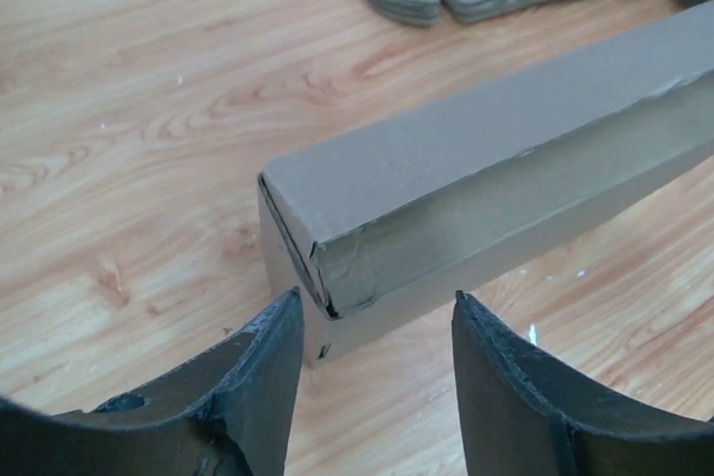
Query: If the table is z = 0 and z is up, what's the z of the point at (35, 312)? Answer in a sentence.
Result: Its height is 0.0 cm.
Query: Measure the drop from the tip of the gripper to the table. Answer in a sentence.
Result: I'd estimate 21.3 cm.
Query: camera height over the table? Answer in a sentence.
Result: It's 35.9 cm up.
